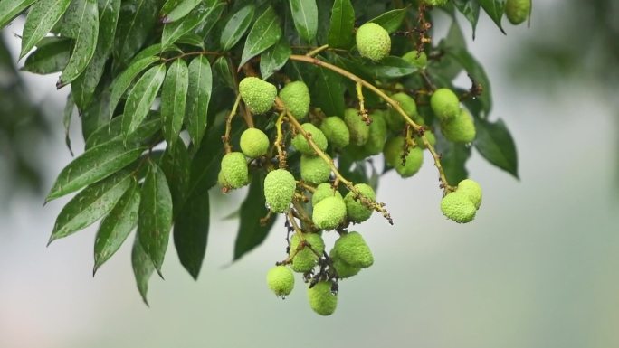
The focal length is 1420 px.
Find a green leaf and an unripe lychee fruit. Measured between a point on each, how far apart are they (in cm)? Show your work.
Green leaf: pixel (155, 215), depth ≈ 110.1 cm
Unripe lychee fruit: pixel (279, 190), depth ≈ 100.0 cm
Difference in the image plane ≈ 10.1 cm
Depth difference = 110.1 - 100.0 = 10.1 cm
Total distance = √(difference in the image plane² + depth difference²) = √(10.1² + 10.1²) = 14.3 cm
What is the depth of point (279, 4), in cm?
112.1
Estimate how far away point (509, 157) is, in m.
1.358
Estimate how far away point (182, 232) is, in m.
1.202
